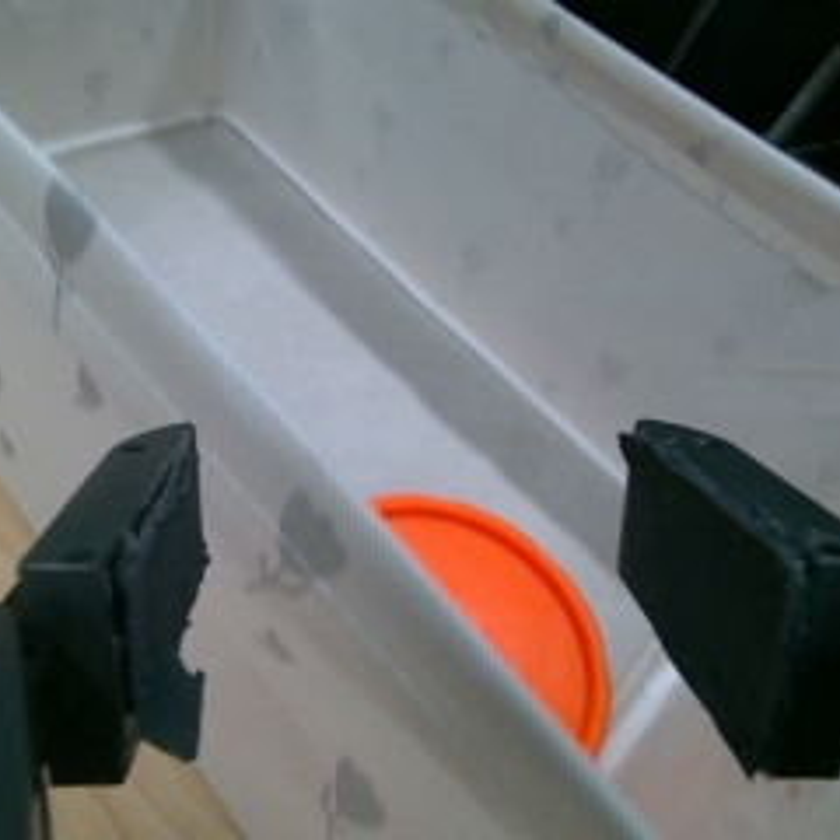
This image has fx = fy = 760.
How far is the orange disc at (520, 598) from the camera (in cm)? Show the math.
Physical size: about 12.4 cm
Edges: (429, 494), (610, 702)
Apparent size = sqrt((610 - 429)^2 + (702 - 494)^2) = 276 px
Depth = focal length * physical size / apparent size = 760 * 12.4 / 276 = 34.1 cm
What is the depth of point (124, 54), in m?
0.46
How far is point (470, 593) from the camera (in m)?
0.36
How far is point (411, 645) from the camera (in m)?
0.14
